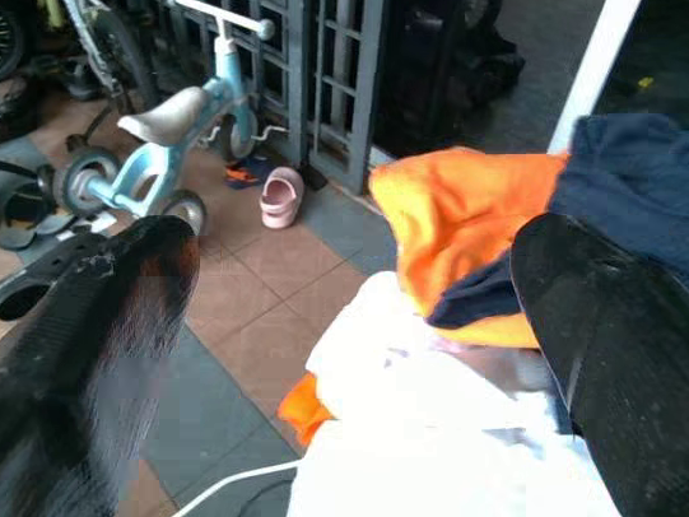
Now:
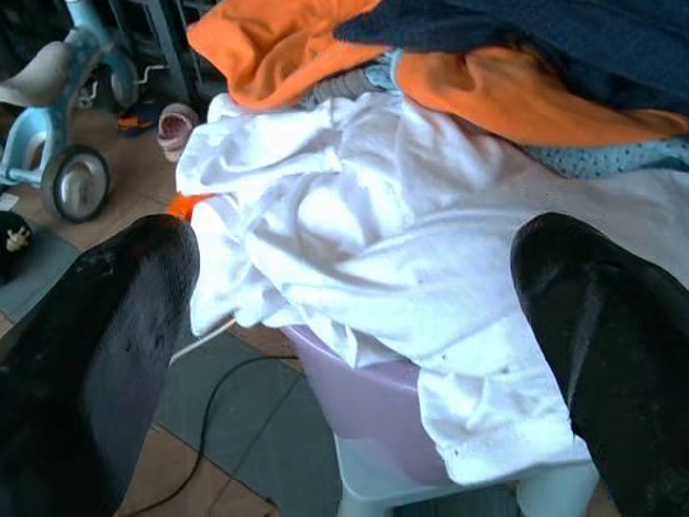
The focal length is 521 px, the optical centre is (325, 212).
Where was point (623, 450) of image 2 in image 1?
on the gripper
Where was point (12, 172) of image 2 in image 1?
[118, 197]
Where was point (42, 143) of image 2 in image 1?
[154, 176]
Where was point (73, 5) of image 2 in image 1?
[221, 58]
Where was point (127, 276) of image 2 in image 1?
on the gripper
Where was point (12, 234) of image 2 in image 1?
hidden
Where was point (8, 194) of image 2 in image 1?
[107, 213]
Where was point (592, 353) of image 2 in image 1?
on the gripper
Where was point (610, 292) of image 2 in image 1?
on the gripper
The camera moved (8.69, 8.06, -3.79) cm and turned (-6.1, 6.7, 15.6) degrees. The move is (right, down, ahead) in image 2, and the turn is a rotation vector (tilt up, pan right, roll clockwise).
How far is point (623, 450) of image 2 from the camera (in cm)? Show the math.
Match in image 1: it moves with the camera, so can't triangulate
Depth by eye ≈ 7.0 cm
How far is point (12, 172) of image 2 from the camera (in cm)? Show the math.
Match in image 1: (118, 197)
Lens distortion: small
With the camera's turn undone = (118, 197) rotated by (6.1, -6.7, -15.6) degrees = (40, 208)
Parallax in y = 208 − 172 = 36 px
Pixels from centre = 208 − 212 = -4 px
Depth = (focal length × move down − pixels from centre × move ahead) / parallax = (521 × 8.06 − (-4) × (-3.79)) / 36 = (4199.26 − 15.16) / 36 = 4184.1 / 36 = 116.2 cm
